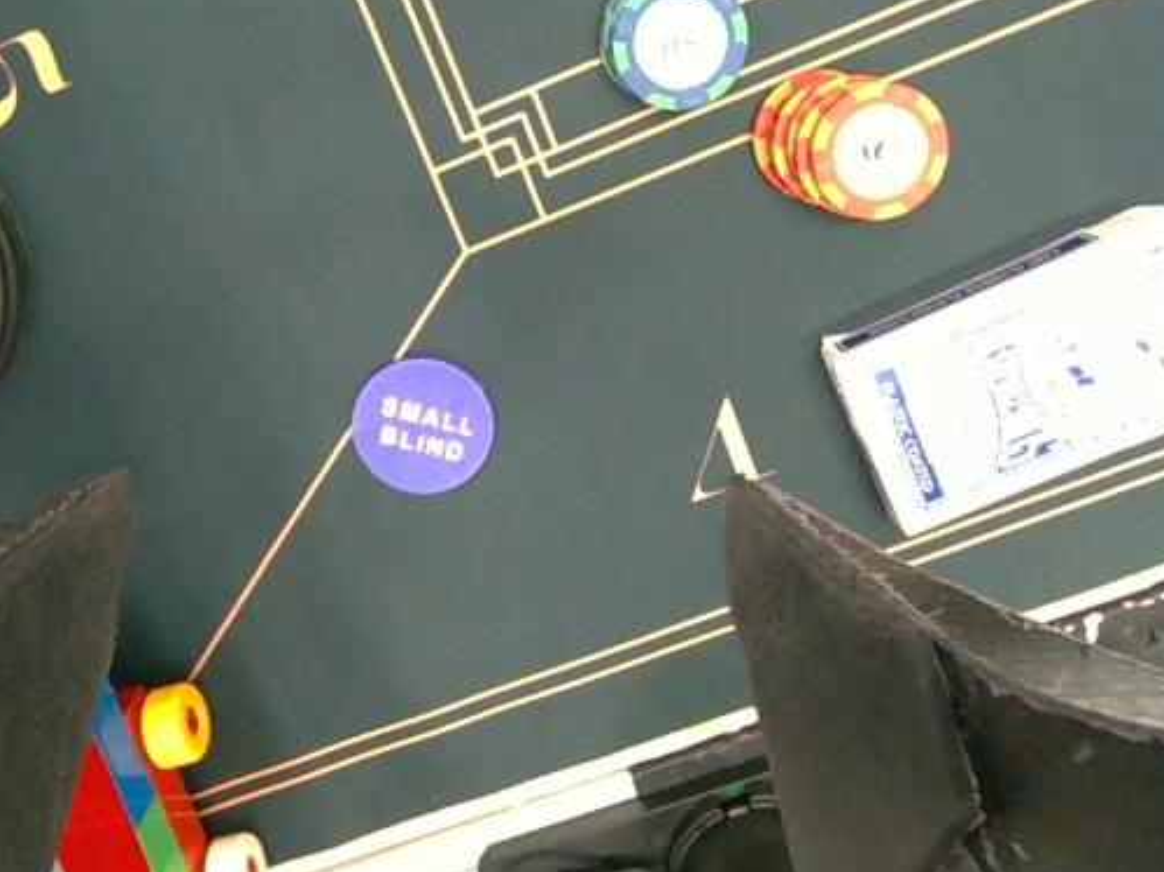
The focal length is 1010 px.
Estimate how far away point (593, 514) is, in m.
0.345
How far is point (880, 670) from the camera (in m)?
0.092
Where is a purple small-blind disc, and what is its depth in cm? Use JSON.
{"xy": [418, 406], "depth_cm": 33.6}
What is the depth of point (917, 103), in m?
0.292
